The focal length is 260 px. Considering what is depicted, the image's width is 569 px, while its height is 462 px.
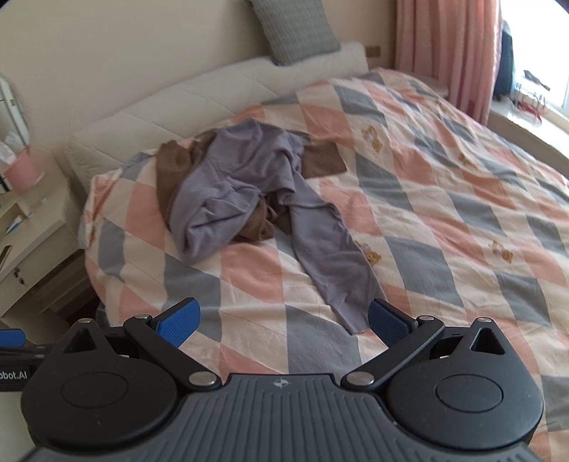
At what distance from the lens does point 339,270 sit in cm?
52.3

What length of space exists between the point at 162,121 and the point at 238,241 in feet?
1.875

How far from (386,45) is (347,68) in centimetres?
68.9

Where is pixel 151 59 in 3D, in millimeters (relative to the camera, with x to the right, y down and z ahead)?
(-499, -695, 744)

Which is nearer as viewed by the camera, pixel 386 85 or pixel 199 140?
pixel 199 140

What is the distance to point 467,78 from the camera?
1064mm

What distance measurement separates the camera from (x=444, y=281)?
46.8cm

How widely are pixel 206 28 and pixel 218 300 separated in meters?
1.041

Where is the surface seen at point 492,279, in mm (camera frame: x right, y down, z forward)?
(466, 85, 447)

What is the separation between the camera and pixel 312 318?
17.64 inches

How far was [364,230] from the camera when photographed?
0.583 m

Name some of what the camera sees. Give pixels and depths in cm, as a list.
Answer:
- checked quilt [444,198]: 61.0 cm
- brown garment [170,166]: 60.5 cm
- grey cushion [294,28]: 87.9 cm
- crumpled lilac garment [231,185]: 54.7 cm
- cream padded headboard [177,106]: 79.9 cm

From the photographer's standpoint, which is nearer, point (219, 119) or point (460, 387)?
point (460, 387)

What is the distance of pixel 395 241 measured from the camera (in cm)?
54.0

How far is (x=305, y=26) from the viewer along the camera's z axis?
89.3 centimetres

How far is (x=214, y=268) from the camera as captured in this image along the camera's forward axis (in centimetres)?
51.7

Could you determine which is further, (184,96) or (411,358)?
(184,96)

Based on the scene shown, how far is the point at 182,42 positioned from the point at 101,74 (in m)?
0.341
